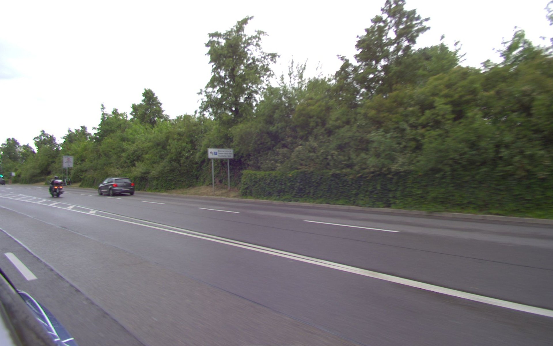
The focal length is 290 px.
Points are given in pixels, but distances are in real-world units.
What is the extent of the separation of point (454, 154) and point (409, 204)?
223cm

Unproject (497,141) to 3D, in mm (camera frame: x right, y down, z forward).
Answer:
(7085, -928, 9038)

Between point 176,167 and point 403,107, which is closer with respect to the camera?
point 403,107

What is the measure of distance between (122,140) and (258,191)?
968 inches

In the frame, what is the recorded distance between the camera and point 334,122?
14.7 m

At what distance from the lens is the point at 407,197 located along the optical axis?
10.6 m

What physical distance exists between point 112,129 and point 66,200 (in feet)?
75.7

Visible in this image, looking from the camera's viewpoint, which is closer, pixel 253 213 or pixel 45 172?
pixel 253 213

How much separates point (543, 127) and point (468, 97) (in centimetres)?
254

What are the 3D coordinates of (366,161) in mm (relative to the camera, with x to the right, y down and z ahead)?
(3981, -428, 12164)

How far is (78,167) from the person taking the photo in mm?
42945

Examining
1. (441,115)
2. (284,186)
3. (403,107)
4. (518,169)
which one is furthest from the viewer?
(284,186)

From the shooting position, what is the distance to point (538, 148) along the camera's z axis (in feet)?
27.3

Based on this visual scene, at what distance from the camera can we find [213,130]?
1038 inches

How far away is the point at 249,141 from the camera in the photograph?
17.5m

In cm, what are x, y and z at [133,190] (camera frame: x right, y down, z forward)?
(-1019, 130, 2114)

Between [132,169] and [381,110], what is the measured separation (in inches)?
928

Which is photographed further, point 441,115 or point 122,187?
point 122,187

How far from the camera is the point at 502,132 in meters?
9.29

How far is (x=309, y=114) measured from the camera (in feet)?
51.2

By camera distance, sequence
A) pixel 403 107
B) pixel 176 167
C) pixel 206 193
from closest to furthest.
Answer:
1. pixel 403 107
2. pixel 206 193
3. pixel 176 167

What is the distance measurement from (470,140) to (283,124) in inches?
362

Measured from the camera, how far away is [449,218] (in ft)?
29.8
